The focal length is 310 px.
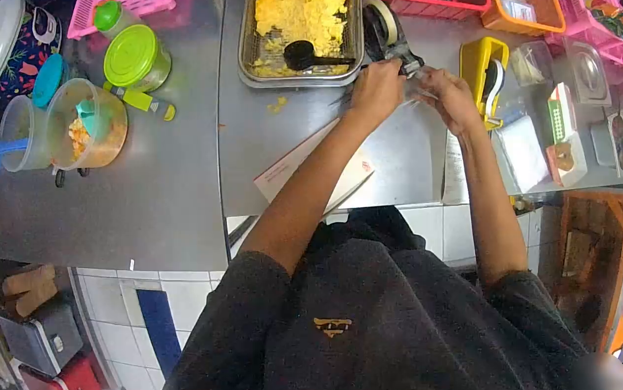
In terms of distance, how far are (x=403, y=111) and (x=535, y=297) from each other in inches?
16.80

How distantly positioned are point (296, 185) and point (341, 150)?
3.18 inches

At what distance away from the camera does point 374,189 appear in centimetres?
56.2

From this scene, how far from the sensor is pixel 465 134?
426 mm

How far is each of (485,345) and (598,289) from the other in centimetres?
160.4

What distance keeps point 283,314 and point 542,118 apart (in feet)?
2.272

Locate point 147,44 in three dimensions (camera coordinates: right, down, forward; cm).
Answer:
(-29.2, -25.2, 42.3)

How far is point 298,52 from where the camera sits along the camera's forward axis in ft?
1.631

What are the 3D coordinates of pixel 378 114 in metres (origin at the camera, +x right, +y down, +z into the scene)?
(0.096, -0.118, 0.430)

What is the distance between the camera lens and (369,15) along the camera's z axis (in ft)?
1.530

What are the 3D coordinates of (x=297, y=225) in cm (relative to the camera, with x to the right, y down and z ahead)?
(-1.8, 3.9, 39.3)

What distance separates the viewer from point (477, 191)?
407 mm

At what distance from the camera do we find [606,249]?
94.2cm

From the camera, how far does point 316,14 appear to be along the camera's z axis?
49.9 cm

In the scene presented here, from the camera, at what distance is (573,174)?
1.805ft

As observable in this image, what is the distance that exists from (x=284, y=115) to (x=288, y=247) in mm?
323

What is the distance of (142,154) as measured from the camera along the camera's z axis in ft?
1.786
